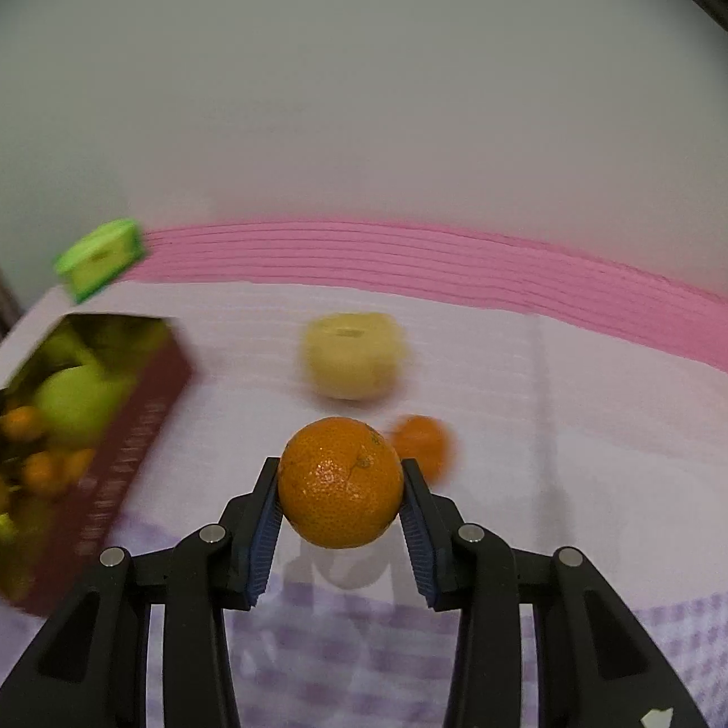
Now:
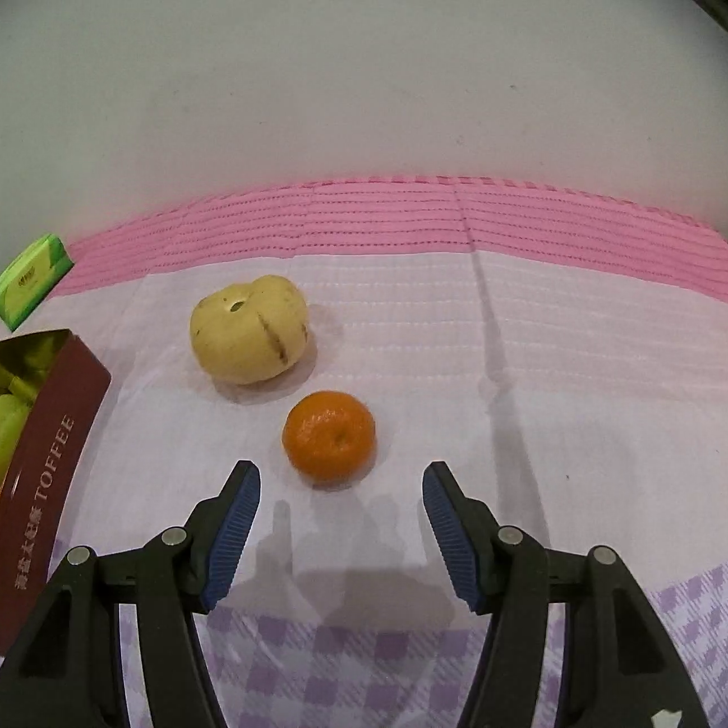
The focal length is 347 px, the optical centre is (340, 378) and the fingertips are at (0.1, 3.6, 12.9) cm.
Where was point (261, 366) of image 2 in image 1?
[359, 386]
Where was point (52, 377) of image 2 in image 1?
[152, 361]
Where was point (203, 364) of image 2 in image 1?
[311, 376]
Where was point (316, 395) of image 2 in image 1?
[398, 418]
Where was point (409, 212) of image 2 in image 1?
[477, 268]
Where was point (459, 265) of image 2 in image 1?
[516, 323]
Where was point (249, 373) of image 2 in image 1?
[347, 391]
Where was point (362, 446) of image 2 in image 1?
[433, 465]
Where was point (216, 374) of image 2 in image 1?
[320, 386]
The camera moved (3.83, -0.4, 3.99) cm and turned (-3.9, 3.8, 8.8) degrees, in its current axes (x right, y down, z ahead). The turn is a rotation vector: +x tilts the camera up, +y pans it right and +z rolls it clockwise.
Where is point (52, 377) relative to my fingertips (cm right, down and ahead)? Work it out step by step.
Match in image 1: (152, 361)
Lens distortion: too large to triangulate
Estimated depth ≈ 16.2 cm
Right of the camera ≈ -18.1 cm
Down from the camera ≈ -0.1 cm
Offset = (right, down, depth) - fingertips = (-18.1, -0.1, 16.2) - (0.1, 3.6, 12.9) = (-18.2, -3.7, 3.3) cm
Would the fingertips close on that exact spot? no
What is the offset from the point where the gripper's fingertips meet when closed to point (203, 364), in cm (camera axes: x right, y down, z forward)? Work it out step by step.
Match in image 1: (311, 376)
Lens distortion: too large to triangulate
Estimated depth ≈ 17.0 cm
Right of the camera ≈ -7.1 cm
Down from the camera ≈ -0.7 cm
Offset = (right, down, depth) - fingertips = (-7.1, -0.7, 17.0) - (0.1, 3.6, 12.9) = (-7.2, -4.3, 4.1) cm
Would the fingertips close on that exact spot? no
